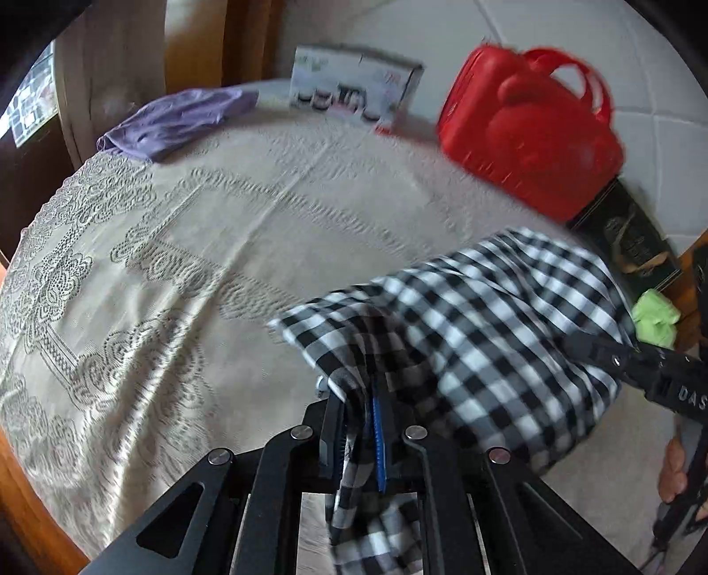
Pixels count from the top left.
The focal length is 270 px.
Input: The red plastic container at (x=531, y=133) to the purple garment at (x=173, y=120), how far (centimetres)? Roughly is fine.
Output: As the crow flies, the red plastic container at (x=531, y=133) to the purple garment at (x=173, y=120) is 59 cm.
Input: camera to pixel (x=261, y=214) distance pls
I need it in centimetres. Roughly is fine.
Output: By my estimate, pixel (x=261, y=214) is 27 cm from the camera.
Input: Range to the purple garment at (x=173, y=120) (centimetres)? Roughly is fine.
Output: The estimated depth of the purple garment at (x=173, y=120) from the camera is 32 cm.
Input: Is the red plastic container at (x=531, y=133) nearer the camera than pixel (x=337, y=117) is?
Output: Yes.
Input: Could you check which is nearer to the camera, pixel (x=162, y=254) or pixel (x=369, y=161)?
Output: Of pixel (x=162, y=254) and pixel (x=369, y=161), nearest the camera position is pixel (x=162, y=254).
